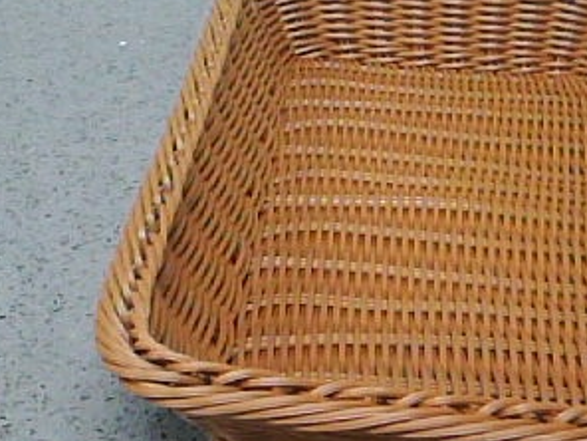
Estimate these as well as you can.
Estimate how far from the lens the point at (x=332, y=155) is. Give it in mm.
462 millimeters.
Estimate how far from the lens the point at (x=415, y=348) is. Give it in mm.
361 millimeters.
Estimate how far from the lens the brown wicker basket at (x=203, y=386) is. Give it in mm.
265 millimeters.
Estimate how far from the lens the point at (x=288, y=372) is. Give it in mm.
349 millimeters.
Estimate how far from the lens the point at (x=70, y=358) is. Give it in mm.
364 millimeters.
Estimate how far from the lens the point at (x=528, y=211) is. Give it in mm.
430 millimeters.
